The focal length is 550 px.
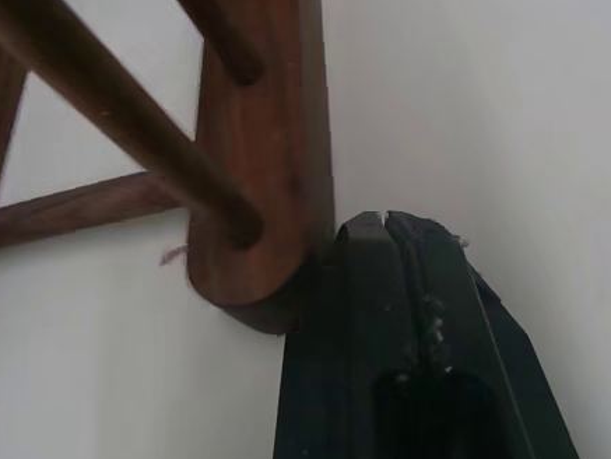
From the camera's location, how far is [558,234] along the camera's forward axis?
0.314 ft

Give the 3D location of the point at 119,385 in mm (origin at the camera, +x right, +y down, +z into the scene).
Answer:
(-37, 31, 114)

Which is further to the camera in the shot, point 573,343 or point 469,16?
point 469,16

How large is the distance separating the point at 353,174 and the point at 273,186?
0.026 m

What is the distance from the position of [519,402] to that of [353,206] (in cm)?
5.7

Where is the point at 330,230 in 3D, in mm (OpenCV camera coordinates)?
(4, 0, 96)

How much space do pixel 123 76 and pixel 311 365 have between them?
4.0 cm

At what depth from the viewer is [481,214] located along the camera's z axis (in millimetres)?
102

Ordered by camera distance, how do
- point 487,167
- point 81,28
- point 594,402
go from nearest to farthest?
point 81,28
point 594,402
point 487,167

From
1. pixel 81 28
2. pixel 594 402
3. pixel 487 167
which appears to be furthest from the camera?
pixel 487 167

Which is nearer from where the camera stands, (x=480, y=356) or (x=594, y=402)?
(x=480, y=356)

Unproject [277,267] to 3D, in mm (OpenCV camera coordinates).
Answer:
(-4, 6, 86)

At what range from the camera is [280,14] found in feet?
0.366

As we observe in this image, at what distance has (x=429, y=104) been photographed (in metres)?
0.115

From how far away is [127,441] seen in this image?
4.31 inches

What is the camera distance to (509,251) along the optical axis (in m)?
0.098

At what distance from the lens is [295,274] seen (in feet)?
0.280

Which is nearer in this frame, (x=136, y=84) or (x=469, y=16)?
(x=136, y=84)

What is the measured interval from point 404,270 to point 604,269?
1.67 inches

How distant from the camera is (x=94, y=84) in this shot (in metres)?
0.062

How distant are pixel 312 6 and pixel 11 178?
3.70 inches

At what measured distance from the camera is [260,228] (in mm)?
89
